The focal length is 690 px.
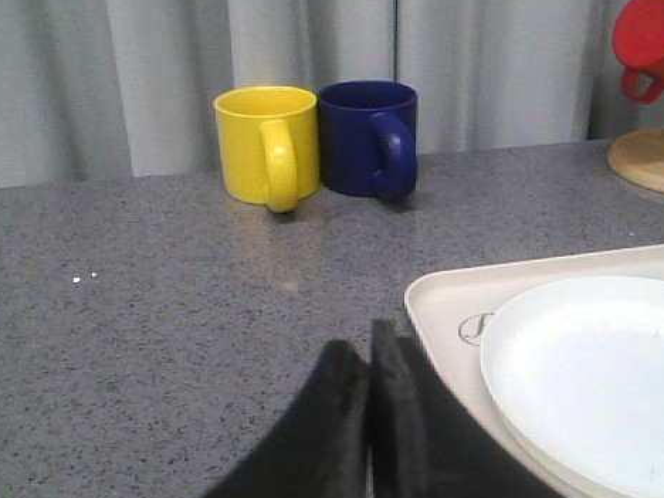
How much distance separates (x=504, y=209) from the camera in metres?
0.576

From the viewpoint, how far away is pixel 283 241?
54.3 cm

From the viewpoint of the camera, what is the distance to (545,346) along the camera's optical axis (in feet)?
1.346

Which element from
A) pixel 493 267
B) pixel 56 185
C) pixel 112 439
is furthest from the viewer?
pixel 56 185

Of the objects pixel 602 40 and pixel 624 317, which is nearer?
pixel 624 317

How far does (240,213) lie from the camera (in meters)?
0.592

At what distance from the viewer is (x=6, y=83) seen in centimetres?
62.0

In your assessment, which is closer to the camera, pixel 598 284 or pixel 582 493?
pixel 582 493

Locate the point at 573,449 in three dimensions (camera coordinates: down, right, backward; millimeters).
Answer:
(98, 119, -340)

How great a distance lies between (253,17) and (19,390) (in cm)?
36.8

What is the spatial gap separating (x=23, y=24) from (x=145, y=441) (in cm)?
41.2

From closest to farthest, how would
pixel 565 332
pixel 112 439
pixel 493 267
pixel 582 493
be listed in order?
pixel 582 493
pixel 112 439
pixel 565 332
pixel 493 267

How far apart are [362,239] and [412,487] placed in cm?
46.6

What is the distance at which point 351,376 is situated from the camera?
0.102 metres

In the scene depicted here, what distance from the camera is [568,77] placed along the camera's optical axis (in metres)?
0.667

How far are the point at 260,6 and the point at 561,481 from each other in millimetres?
463

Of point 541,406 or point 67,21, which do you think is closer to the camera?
point 541,406

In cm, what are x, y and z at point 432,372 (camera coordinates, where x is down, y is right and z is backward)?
(1.8, 1.5, -10.1)

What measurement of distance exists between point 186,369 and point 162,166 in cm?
30.6

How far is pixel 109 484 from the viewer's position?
1.117 ft

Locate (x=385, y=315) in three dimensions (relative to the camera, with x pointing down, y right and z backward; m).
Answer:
(0.043, 0.035, -0.450)

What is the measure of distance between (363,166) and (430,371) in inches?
19.48

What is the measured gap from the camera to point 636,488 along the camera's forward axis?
31.8cm
